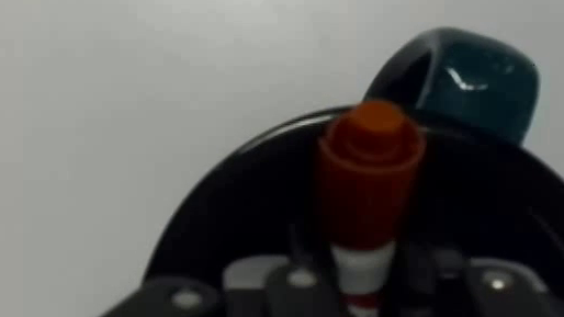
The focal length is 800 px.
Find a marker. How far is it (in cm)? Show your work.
Pixel: (371, 140)
Edges: (317, 200), (399, 223)
Size in pixels = sqrt((399 - 317)^2 + (223 - 200)^2) = 85 px
Real size: about 1.6 cm
Depth = focal length * real size / size in pixels = 800 * 1.6 / 85 = 15.1 cm
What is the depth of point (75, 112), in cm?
24.6
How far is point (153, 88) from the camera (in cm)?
24.9
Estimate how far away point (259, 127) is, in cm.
25.0
